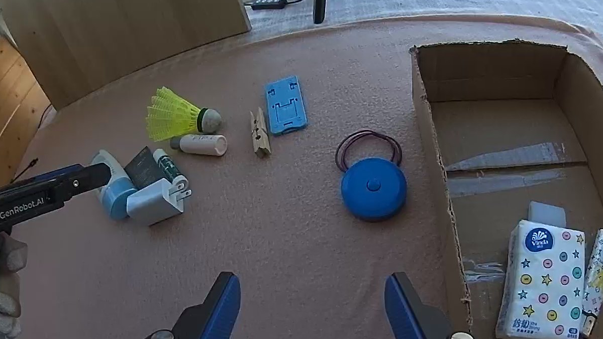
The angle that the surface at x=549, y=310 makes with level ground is 2 deg.
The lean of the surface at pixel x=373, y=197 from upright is 84 deg.
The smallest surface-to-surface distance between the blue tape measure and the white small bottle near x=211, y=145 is 12.0 cm.
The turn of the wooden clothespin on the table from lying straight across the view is 80 deg.
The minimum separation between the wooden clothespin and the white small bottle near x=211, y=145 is 3.0 cm.
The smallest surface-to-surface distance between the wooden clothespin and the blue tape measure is 7.0 cm.
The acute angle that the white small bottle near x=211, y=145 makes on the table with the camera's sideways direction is 15 deg.
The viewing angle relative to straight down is 38 deg.
